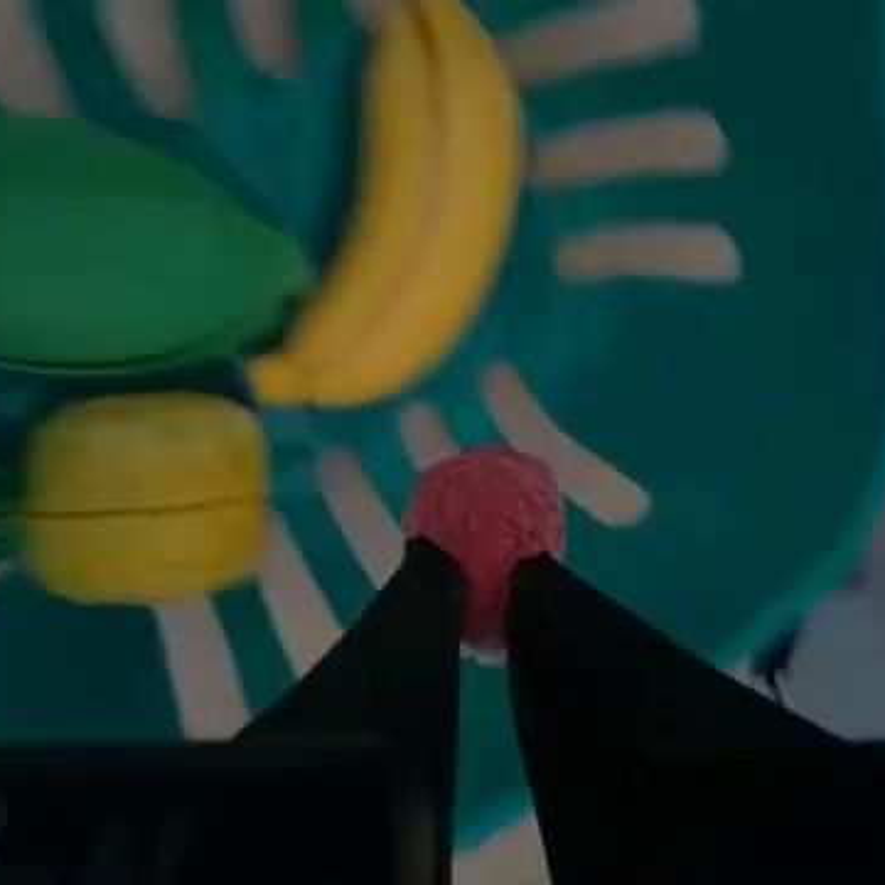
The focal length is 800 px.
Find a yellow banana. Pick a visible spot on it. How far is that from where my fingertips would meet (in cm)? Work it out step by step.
Where the fingertips would meet: at (480, 589), depth ≈ 11.0 cm
Yellow banana: at (365, 274), depth ≈ 17.7 cm
Ahead = object depth - fingertip depth = 17.7 - 11.0 = 6.7 cm
Right of the fingertips ≈ -1.9 cm
Down from the fingertips ≈ -5.8 cm
Distance = √(ahead² + right² + down²) = √(6.7² + (-1.9)² + (-5.8)²) = 9.1 cm
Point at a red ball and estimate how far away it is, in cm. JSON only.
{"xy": [485, 507], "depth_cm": 10.5}
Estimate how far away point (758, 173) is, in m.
0.172
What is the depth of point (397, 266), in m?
0.177
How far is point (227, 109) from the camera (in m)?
0.183
